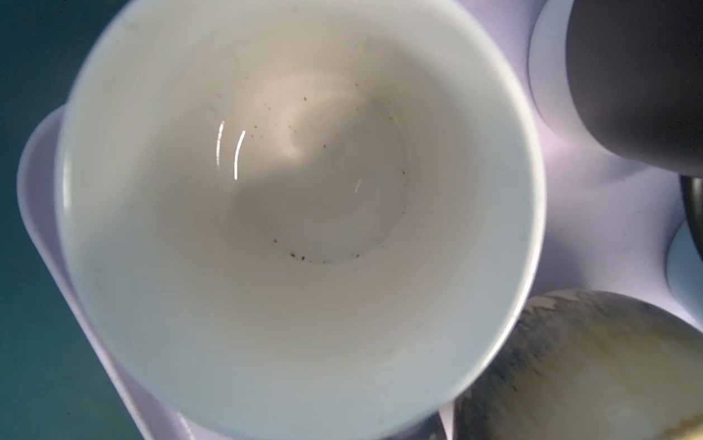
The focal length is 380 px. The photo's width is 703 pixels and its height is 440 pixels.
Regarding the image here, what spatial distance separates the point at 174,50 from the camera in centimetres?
7.1

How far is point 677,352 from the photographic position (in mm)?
101

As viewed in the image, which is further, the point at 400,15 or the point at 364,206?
the point at 364,206

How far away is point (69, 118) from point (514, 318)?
8.4cm

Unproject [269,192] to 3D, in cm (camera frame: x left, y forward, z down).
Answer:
(2.9, 14.0, -0.9)

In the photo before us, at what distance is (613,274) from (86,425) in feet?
0.802

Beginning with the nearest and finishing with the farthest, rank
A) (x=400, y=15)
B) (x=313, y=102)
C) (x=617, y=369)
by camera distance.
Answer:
(x=400, y=15) < (x=617, y=369) < (x=313, y=102)

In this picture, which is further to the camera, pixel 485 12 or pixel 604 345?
pixel 485 12

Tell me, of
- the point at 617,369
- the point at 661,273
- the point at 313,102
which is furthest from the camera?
the point at 661,273

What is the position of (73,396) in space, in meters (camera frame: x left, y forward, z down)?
(0.116, 0.169, 0.069)

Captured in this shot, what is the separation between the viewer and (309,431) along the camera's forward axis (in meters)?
0.077

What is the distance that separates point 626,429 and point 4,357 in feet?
0.727

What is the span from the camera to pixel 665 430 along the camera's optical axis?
0.085 meters

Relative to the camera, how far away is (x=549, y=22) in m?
0.128

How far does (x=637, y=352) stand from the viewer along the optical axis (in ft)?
0.337

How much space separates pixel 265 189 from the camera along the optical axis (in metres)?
0.139

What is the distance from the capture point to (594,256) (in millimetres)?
165

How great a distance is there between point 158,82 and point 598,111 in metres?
0.116

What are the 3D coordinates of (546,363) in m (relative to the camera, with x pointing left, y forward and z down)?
(-0.062, 0.113, 0.042)

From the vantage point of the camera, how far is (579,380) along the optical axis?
0.341ft

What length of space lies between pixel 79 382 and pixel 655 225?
26.2cm

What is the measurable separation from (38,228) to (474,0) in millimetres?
180
